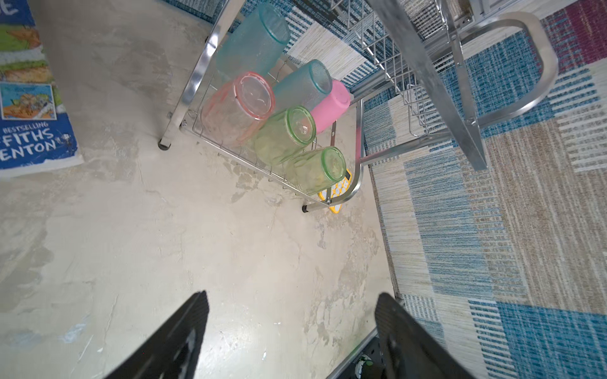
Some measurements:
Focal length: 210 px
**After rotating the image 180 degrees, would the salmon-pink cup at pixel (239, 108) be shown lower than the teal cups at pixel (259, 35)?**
No

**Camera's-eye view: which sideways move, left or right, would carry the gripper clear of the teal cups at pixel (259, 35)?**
Right

